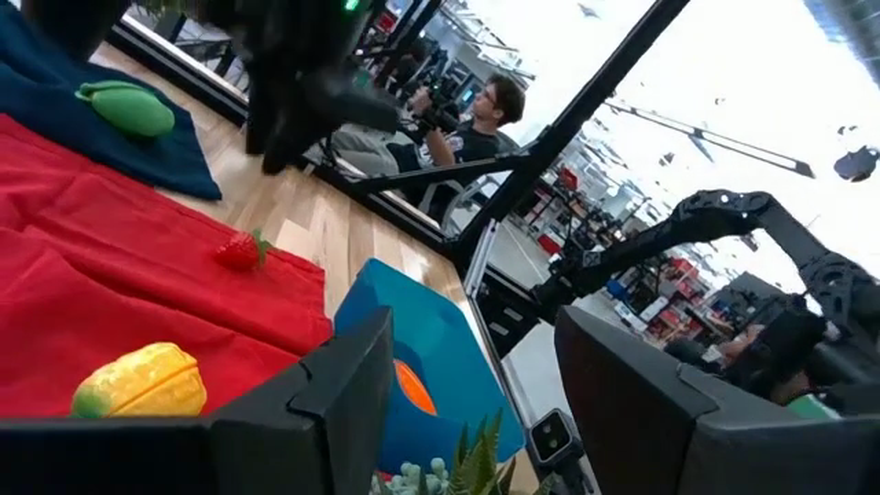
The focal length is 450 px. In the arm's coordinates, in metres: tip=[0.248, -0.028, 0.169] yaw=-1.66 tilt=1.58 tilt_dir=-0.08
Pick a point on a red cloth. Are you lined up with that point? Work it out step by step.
Red cloth: at (117, 286)
Where the gripper would land if lowered straight down: below the picture
Gap right in the picture ≈ -0.138 m
Gap up in the picture ≈ 0.166 m
Picture right, in the arm's axes = (cos(yaw), sin(yaw)) = (cos(-1.66), sin(-1.66)) = (-0.089, -0.996)
Picture up, in the arm's axes = (-sin(yaw), cos(yaw)) = (0.996, -0.089)
Move = gap right · picture right + gap up · picture up = -0.138 · (-0.089, -0.996) + 0.166 · (0.996, -0.089) = (0.178, 0.123) m
Goal = tip + move = (0.248, -0.028) + (0.178, 0.123) = (0.426, 0.095) m
Length of the move = √(0.178² + 0.123²) = 0.216 m
Lined up (within 0.02 m)? 0.216 ≥ 0.02, so no
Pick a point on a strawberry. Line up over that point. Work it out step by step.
Strawberry: at (239, 255)
Where the gripper would land if lowered straight down: below the picture
Gap right in the picture ≈ -0.102 m
Gap up in the picture ≈ 0.270 m
Picture right, in the arm's axes = (cos(yaw), sin(yaw)) = (cos(-1.66), sin(-1.66)) = (-0.089, -0.996)
Picture up, in the arm's axes = (-sin(yaw), cos(yaw)) = (0.996, -0.089)
Move = gap right · picture right + gap up · picture up = -0.102 · (-0.089, -0.996) + 0.270 · (0.996, -0.089) = (0.278, 0.078) m
Goal = tip + move = (0.248, -0.028) + (0.278, 0.078) = (0.526, 0.050) m
Length of the move = √(0.278² + 0.078²) = 0.289 m
Lined up already (within 0.02 m)? 0.289 ≥ 0.02, so no
